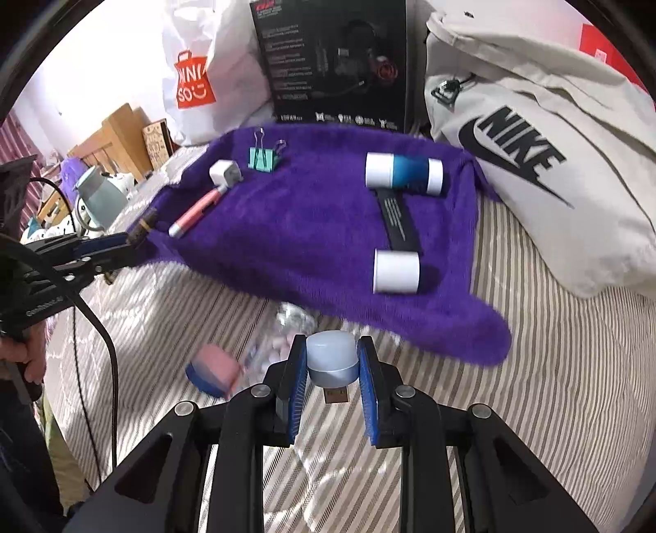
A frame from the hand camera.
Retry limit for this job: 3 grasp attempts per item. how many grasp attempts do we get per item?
We get 3 grasp attempts per item.
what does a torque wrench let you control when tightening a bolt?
How much torque is applied
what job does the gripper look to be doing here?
It seems to be picking up or placing small items on and around a purple cloth on a bed.
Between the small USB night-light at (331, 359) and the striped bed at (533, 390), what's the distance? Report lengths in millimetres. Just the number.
168
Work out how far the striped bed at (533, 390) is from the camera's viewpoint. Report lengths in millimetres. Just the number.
136
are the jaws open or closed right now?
Partly open, around a small item
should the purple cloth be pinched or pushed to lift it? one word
Pinched
